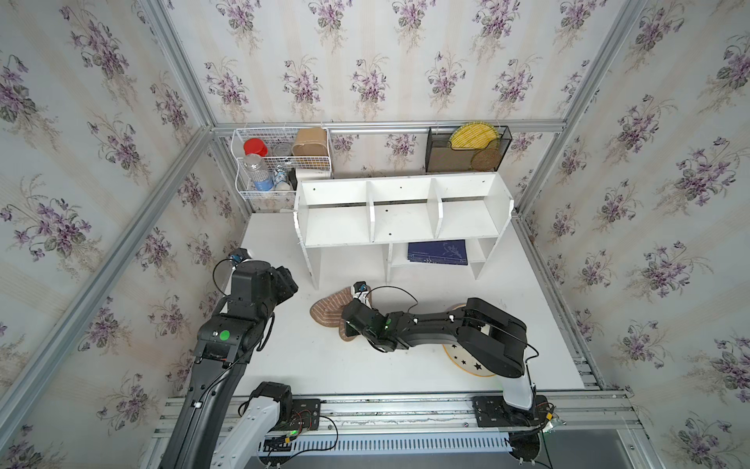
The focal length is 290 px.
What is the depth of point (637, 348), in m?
0.762
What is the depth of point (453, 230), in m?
0.841
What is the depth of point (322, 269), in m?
1.046
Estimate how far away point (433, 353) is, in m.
0.842
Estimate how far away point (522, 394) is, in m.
0.589
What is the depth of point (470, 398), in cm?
78.9
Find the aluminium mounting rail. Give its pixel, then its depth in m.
(601, 413), 0.758 m
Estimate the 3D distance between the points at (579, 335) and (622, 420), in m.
0.252
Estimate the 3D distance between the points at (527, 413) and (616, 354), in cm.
40.1
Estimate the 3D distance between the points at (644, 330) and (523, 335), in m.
0.501
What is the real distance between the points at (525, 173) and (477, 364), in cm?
77.0
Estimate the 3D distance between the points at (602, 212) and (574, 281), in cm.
25.3
